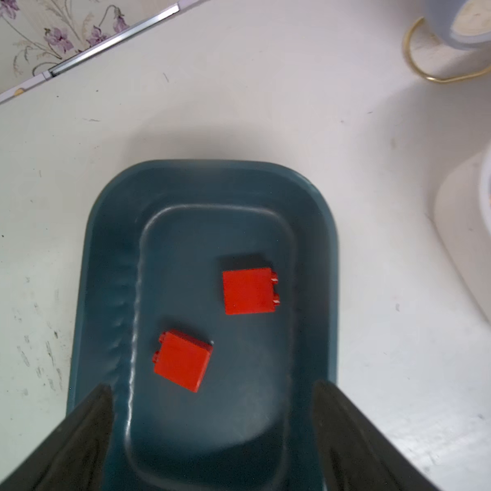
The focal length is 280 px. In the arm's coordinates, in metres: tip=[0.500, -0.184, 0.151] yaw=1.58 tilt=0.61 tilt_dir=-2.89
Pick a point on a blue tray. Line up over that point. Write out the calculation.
Blue tray: at (103, 264)
Where the gripper would land: (239, 330)
Error right in the picture ≈ -0.094 m
Error up in the picture ≈ 0.050 m
Picture right, in the arm's axes = (cos(yaw), sin(yaw)) = (cos(1.58), sin(1.58)) = (-0.009, 1.000)
Picture up, in the arm's axes = (-sin(yaw), cos(yaw)) = (-1.000, -0.009)
Move = error right × picture right + error up × picture up = -0.094 × (-0.009, 1.000) + 0.050 × (-1.000, -0.009) = (-0.049, -0.094) m
Target = tip + move = (0.500, -0.184) + (-0.049, -0.094) = (0.451, -0.278) m
Distance to move = √((-0.049)² + (-0.094)²) = 0.106 m
Already lined up (within 0.02 m)? 0.106 ≥ 0.02, so no
